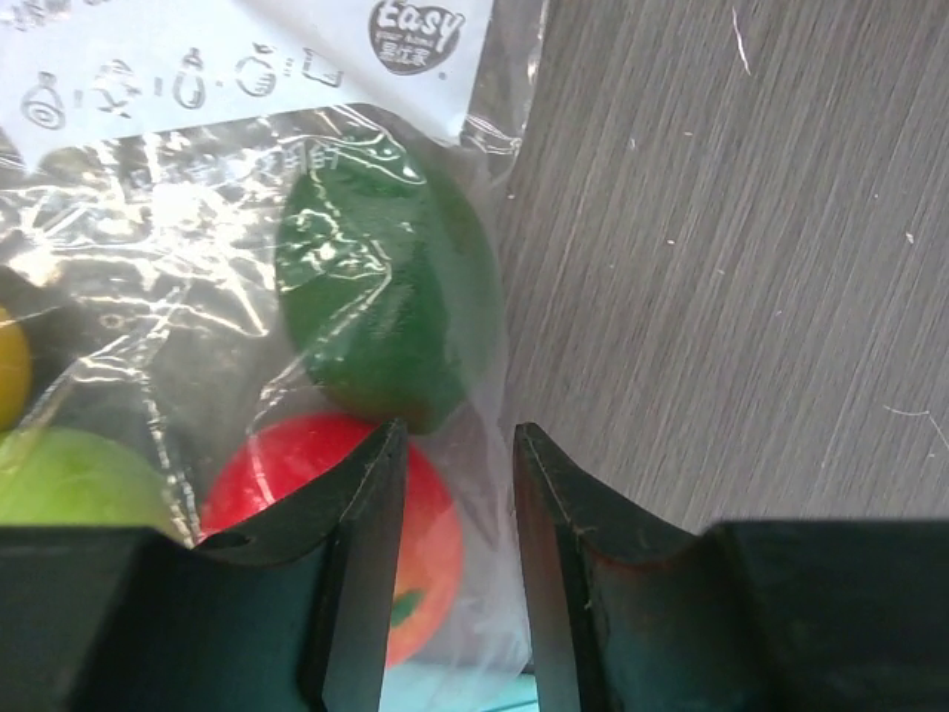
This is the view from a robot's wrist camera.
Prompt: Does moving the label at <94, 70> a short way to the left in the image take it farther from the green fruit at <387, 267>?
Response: yes

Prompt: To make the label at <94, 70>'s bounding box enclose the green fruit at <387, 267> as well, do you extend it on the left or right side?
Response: right

